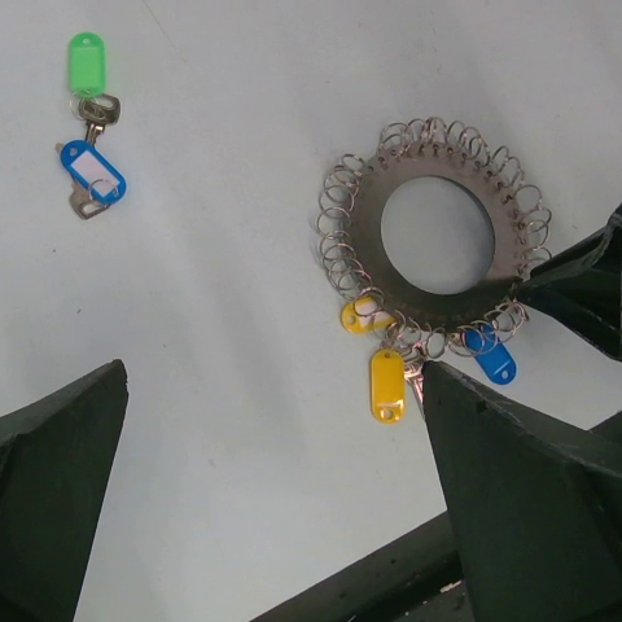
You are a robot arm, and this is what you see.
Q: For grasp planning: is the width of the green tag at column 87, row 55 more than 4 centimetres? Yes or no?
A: no
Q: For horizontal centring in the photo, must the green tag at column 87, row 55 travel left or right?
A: right
